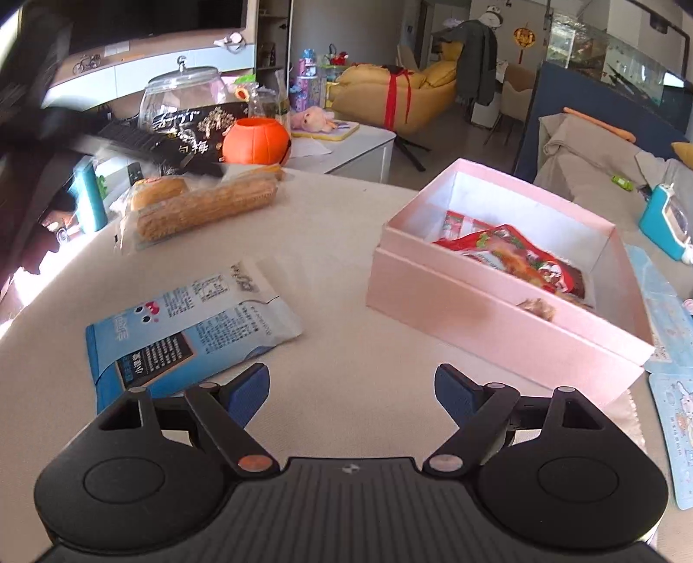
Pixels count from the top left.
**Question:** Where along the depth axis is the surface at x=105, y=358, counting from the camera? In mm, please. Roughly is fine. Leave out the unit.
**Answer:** 162

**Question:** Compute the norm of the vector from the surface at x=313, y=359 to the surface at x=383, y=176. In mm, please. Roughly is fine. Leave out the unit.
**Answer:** 1011

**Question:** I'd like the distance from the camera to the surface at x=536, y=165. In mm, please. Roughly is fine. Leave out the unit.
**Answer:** 1481

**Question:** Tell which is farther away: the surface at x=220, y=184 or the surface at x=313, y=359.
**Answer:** surface at x=220, y=184

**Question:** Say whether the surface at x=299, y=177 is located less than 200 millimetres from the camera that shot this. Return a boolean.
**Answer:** False

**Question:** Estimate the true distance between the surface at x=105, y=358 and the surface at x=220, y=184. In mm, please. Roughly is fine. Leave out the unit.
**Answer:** 206

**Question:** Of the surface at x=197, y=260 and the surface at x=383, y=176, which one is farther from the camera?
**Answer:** surface at x=383, y=176

